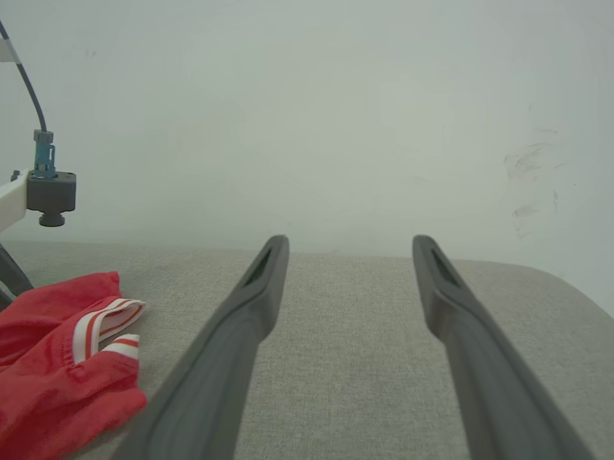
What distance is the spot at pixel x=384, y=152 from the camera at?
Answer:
0.526 m
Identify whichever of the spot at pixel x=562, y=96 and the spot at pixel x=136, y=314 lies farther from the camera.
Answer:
The spot at pixel x=562, y=96
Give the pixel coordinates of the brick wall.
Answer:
No brick wall visible
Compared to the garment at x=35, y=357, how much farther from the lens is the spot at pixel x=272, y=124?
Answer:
0.316 m
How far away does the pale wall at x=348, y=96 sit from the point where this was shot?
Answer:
0.498 m
